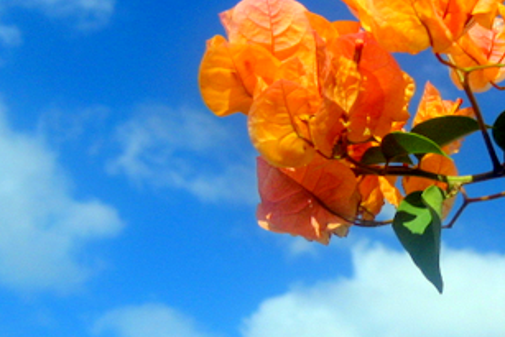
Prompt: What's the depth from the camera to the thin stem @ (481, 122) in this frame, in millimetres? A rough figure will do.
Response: 396mm

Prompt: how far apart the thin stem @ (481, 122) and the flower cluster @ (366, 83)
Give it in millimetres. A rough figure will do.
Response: 45mm

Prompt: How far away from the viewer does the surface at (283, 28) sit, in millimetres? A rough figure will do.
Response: 391mm

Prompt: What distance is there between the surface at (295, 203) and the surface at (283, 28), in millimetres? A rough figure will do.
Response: 69mm

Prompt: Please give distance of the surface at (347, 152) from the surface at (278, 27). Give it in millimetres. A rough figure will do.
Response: 52mm

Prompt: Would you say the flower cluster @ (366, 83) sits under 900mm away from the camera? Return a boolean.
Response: true

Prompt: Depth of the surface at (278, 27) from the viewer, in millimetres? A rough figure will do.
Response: 391mm

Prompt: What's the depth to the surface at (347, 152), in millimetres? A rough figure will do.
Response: 402mm

